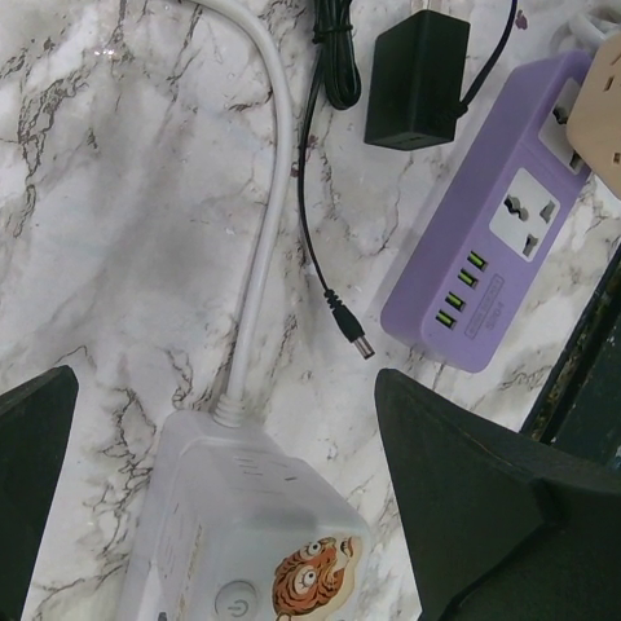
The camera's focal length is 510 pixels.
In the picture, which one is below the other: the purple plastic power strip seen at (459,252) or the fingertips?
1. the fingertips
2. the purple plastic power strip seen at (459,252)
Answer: 1
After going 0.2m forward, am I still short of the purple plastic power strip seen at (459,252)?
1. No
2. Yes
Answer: 1
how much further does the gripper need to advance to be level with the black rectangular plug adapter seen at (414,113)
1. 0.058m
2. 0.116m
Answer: 2
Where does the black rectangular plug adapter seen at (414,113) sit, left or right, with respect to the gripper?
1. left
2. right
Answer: 2
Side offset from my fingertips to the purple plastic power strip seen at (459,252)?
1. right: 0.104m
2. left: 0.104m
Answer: 1
